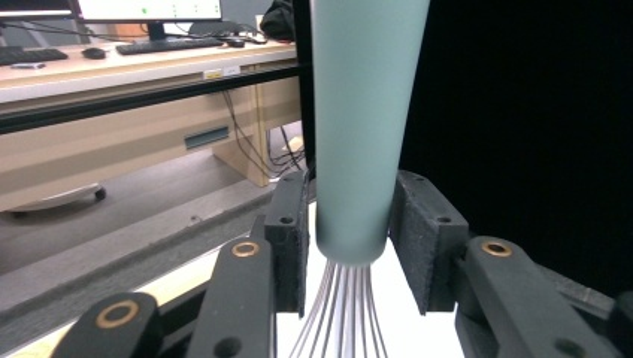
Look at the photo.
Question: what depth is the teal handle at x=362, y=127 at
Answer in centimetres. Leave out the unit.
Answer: 7.6

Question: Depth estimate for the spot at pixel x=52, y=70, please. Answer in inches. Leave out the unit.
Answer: 43.9

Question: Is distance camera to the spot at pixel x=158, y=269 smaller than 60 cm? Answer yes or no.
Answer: no

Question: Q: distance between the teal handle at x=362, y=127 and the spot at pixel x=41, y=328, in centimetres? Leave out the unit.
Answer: 155.1

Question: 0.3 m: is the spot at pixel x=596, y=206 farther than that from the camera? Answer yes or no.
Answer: yes

